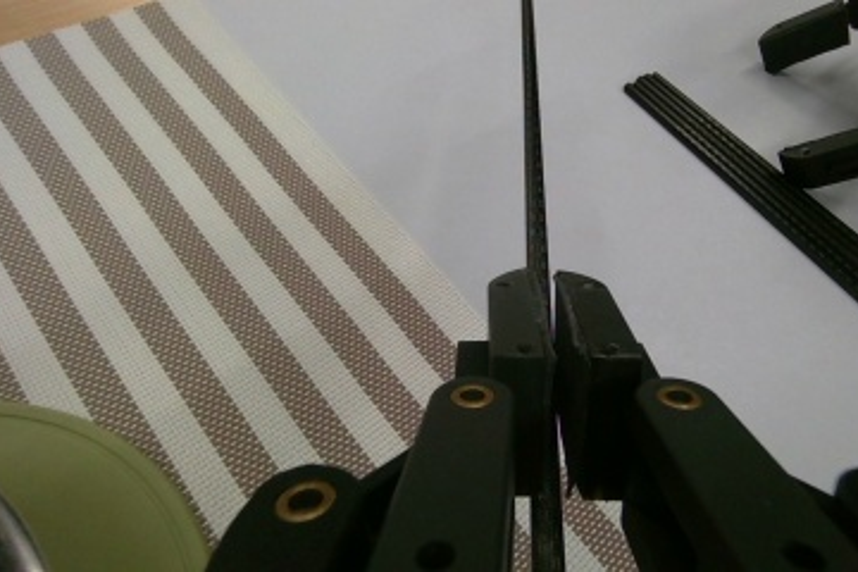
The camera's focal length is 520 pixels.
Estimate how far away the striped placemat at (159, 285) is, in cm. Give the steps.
Actual span ≈ 13.2 cm
Edge pixels: (31, 402), (319, 142)
Apparent span = √((319 - 31)² + (402 - 142)²) = 388 px
Depth = focal length × actual span / apparent span = 520 × 13.2 / 388 = 17.7 cm
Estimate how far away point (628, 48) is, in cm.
28.0
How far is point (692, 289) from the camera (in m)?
0.21
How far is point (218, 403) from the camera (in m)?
0.16
